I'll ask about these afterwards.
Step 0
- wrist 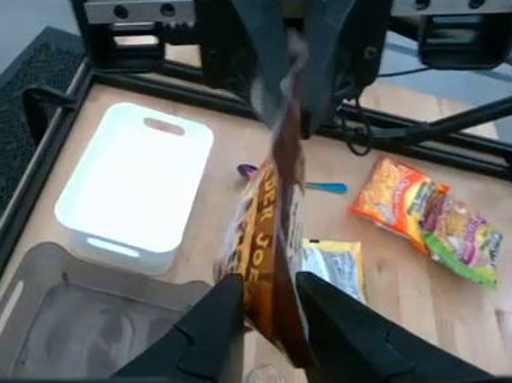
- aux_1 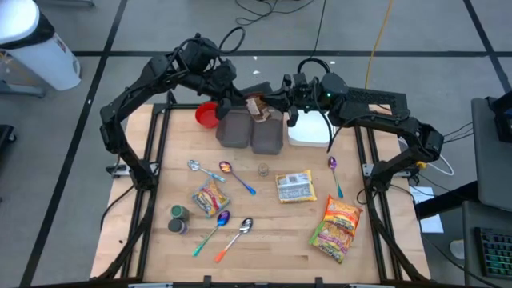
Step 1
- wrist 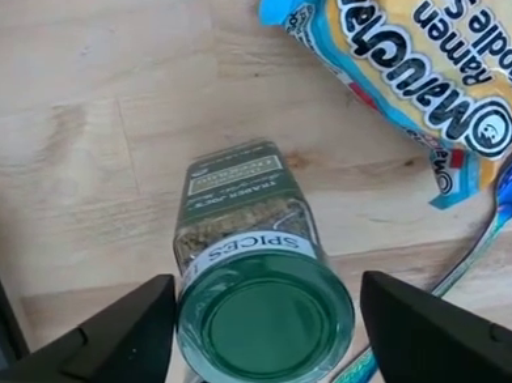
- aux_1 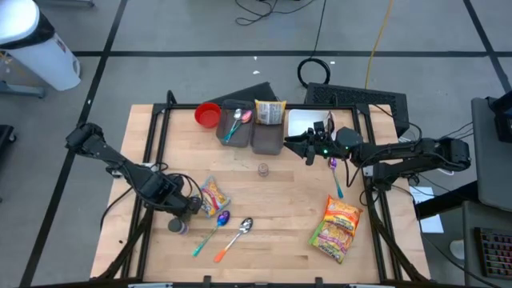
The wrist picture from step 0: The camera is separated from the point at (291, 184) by 0.104 meters.
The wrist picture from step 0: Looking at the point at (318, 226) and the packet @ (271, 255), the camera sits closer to the packet @ (271, 255).
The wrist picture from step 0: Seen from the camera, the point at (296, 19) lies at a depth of 0.179 meters.
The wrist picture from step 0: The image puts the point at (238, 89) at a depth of 0.175 meters.
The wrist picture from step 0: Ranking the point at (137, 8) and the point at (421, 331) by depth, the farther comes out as the point at (421, 331).
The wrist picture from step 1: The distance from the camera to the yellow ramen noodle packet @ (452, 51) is 0.143 meters.
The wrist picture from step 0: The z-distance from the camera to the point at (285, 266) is 0.095 meters.
